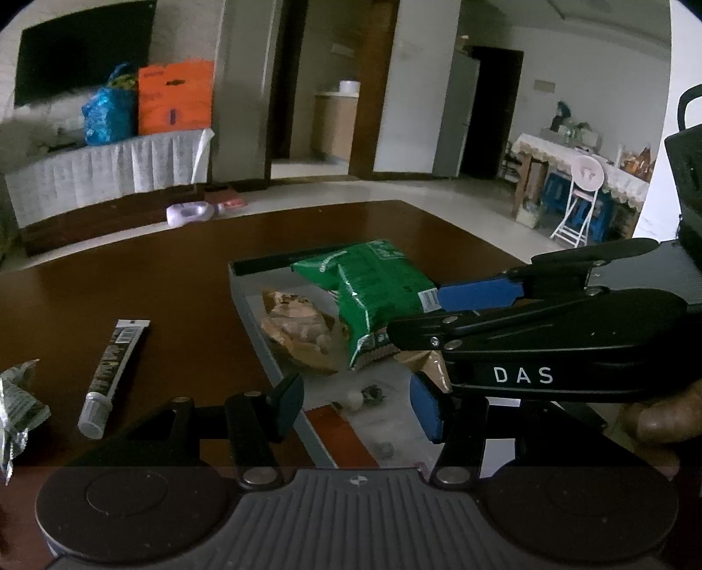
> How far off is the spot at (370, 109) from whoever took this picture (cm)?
275.4
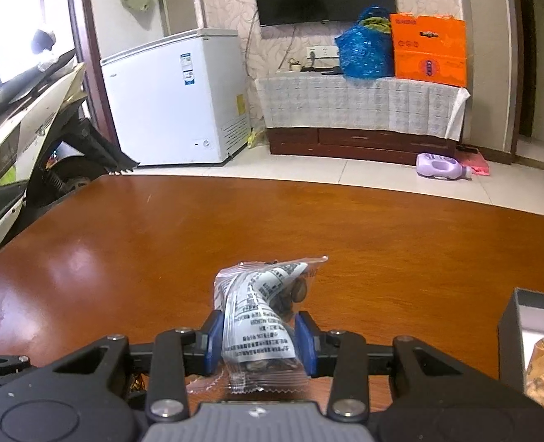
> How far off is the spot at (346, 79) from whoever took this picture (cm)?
162.8
